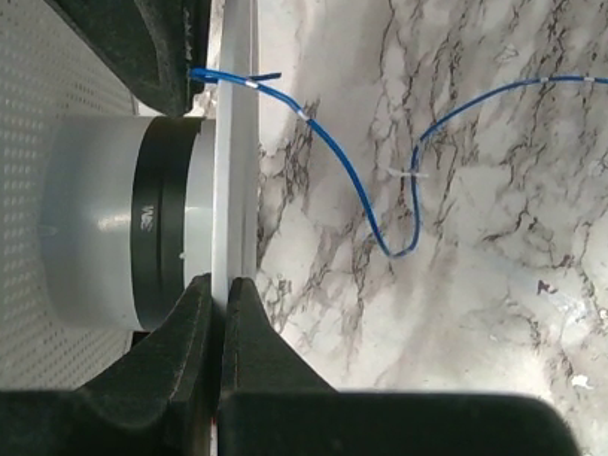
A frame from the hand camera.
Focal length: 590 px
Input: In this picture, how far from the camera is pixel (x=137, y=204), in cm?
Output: Estimated at 17.9 cm.
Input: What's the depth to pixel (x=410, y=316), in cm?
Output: Maybe 34.6 cm.
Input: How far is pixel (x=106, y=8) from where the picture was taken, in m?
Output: Depth: 0.124 m.
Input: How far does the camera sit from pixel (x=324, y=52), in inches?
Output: 14.2 in.
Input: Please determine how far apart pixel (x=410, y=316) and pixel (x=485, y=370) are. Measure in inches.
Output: The distance is about 1.9 in.
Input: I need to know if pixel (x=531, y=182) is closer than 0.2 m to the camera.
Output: no
